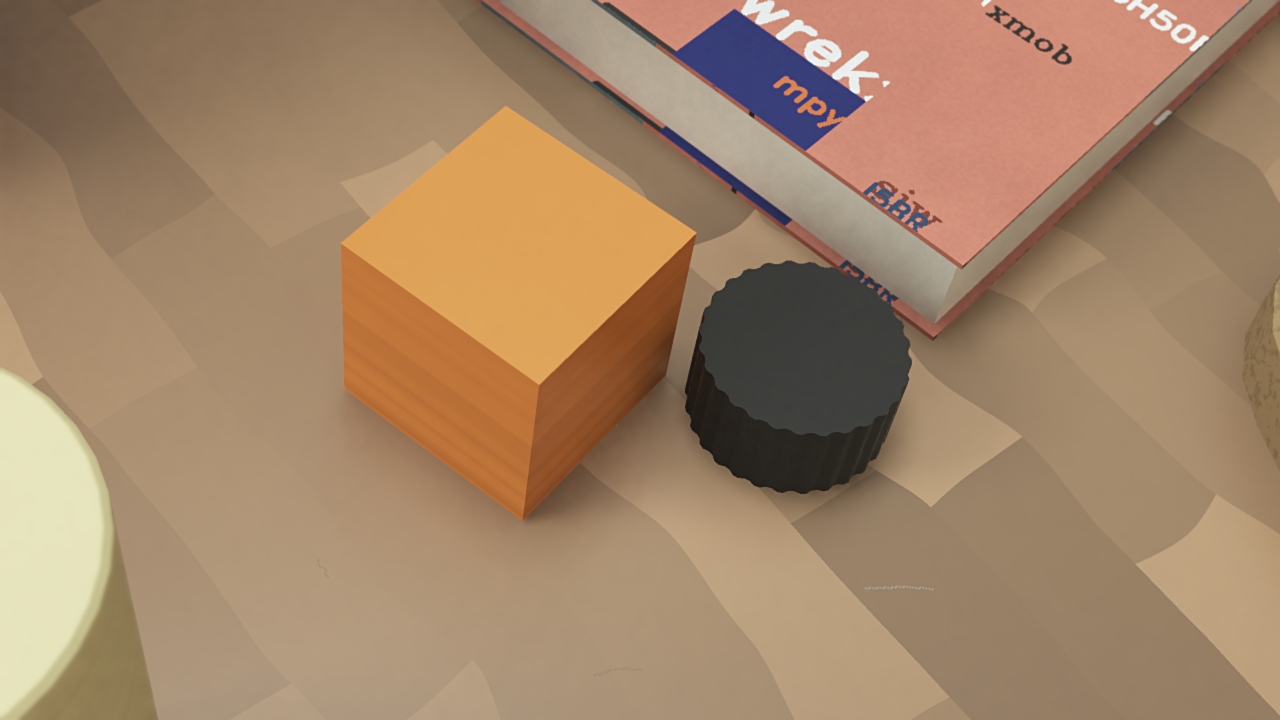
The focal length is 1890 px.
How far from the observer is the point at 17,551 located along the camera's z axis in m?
0.15

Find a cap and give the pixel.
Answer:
(796, 376)

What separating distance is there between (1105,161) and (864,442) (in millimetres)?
80

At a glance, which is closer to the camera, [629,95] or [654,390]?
[654,390]

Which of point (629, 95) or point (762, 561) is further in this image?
point (629, 95)

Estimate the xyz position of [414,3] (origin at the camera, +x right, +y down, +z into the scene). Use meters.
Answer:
(-0.038, -0.061, 0.322)

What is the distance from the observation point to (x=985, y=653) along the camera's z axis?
0.26 meters

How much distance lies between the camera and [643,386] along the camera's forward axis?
0.28 m

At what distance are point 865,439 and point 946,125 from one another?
57mm

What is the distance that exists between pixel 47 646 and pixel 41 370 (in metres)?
0.13

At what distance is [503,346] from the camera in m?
0.24

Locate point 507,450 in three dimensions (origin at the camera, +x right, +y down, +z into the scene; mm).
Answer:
(-18, 12, 254)

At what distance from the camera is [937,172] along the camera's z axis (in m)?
0.29

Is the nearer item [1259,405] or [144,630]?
[144,630]

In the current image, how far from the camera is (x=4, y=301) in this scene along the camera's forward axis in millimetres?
277

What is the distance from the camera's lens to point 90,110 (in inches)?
11.79

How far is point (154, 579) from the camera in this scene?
0.831 feet
